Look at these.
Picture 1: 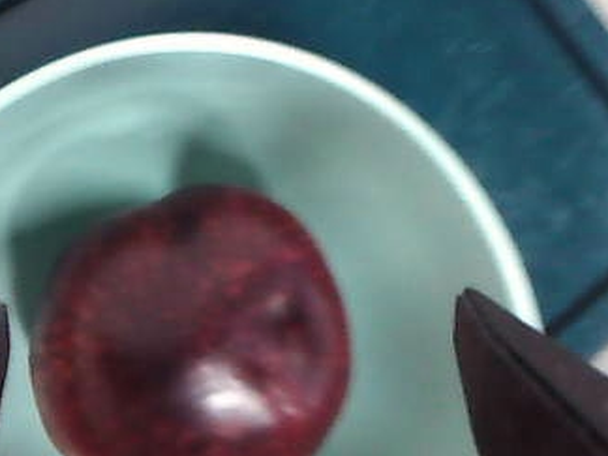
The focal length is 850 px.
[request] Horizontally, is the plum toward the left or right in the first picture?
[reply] left
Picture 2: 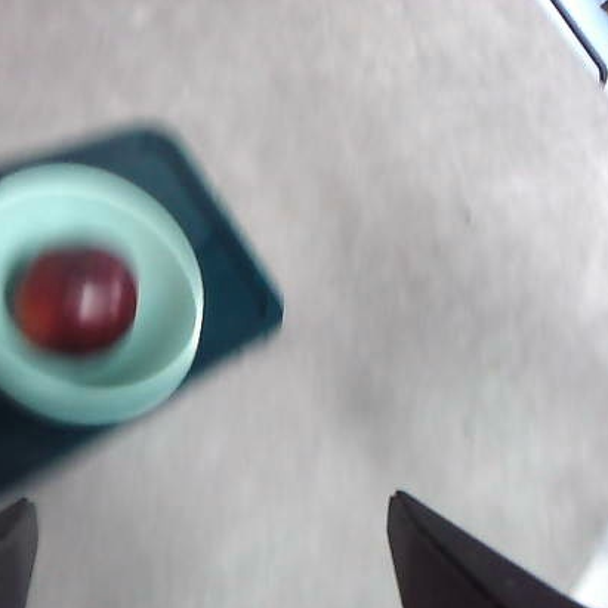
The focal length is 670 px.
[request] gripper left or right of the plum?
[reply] right
